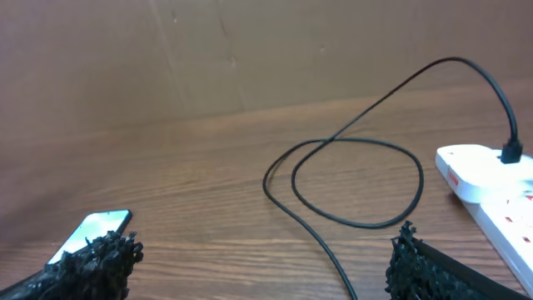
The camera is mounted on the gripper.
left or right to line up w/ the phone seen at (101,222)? Left.
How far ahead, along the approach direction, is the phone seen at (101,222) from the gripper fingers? About 0.233 metres.
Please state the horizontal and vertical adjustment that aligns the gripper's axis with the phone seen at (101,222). Left by 0.236 metres / down by 0.184 metres.
